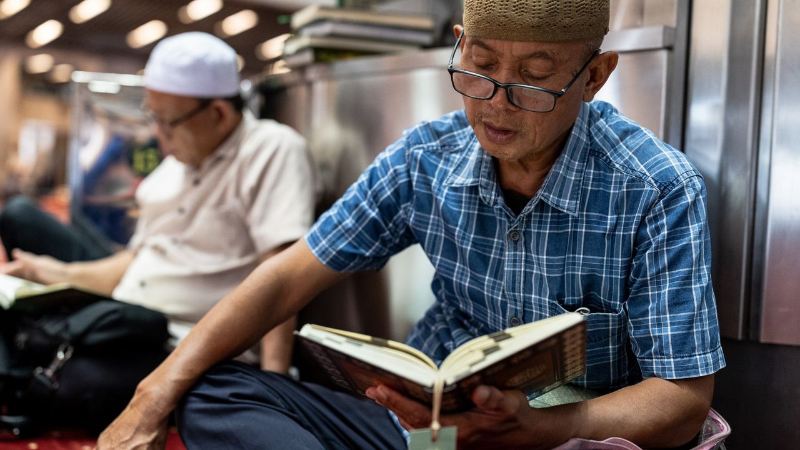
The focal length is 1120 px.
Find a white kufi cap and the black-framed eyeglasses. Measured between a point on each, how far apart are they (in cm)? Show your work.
White kufi cap: at (193, 66), depth ≈ 214.9 cm
Black-framed eyeglasses: at (513, 90), depth ≈ 134.8 cm
Gap in the image plane ≈ 55.1 cm
Depth gap = 214.9 − 134.8 = 80.1 cm
Total distance = √(gap in the image plane² + depth gap²) = √(55.1² + 80.1²) = 97.2 cm
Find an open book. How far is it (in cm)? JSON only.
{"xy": [462, 367], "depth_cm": 115.8}
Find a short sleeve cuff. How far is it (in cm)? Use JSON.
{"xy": [683, 365], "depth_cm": 132.2}
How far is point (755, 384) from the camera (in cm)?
167.7
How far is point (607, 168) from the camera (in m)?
1.418
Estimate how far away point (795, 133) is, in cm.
160.3
